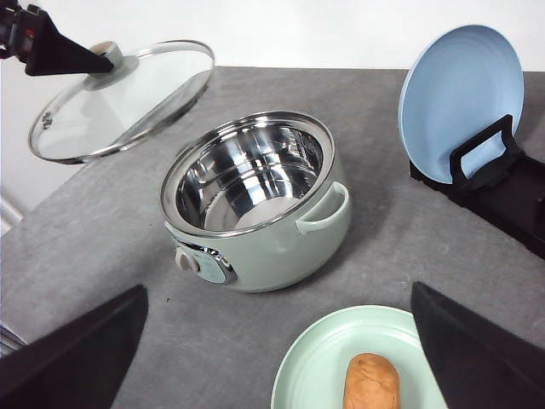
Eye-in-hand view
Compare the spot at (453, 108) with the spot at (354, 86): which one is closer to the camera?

spot at (453, 108)

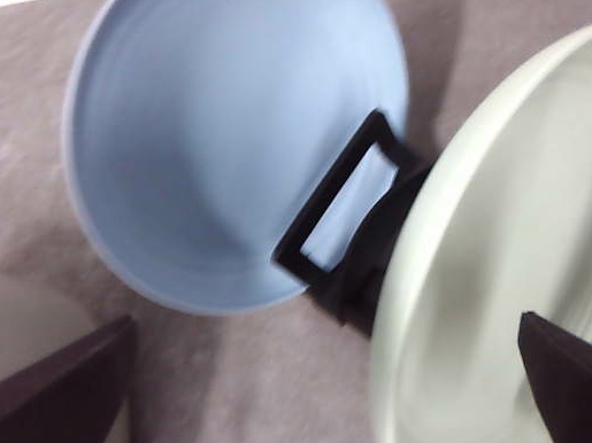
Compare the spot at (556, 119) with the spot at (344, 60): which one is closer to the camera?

spot at (556, 119)

